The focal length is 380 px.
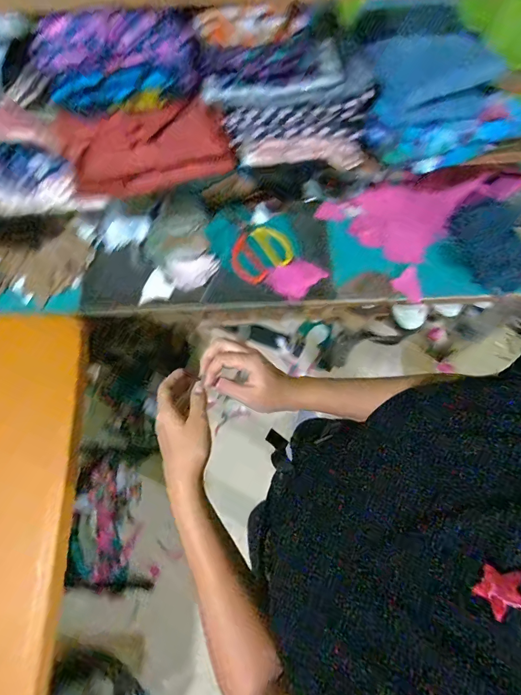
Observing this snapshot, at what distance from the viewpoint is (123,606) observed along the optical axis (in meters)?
1.143

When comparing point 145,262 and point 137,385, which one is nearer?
point 145,262

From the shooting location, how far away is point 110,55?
44.9cm

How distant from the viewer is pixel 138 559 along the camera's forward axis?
1.217m

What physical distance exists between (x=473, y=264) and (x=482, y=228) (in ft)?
0.335

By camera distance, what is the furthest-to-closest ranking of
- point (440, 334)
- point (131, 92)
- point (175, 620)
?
point (440, 334), point (175, 620), point (131, 92)

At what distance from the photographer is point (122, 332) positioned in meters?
1.328

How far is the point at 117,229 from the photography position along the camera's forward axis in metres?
0.829

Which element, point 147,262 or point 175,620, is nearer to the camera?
point 147,262

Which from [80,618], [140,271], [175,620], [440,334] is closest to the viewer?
[140,271]

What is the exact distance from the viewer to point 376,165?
0.600 meters

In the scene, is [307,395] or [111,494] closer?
[307,395]

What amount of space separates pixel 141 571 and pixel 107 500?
24.7 centimetres

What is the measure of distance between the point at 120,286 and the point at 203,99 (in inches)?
17.16

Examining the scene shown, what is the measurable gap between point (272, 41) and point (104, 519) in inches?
51.07

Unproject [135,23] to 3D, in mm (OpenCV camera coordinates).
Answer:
(-141, -364, 433)

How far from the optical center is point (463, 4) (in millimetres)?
514

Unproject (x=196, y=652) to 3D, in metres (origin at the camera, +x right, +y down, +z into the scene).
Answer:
(-0.198, 0.944, 1.173)

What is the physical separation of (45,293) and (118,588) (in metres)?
0.929

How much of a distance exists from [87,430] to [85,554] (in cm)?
37.5

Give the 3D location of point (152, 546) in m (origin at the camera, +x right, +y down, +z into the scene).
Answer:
(-0.358, 0.658, 1.251)

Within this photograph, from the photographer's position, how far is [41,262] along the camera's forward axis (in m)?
0.809

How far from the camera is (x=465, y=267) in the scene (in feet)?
2.813
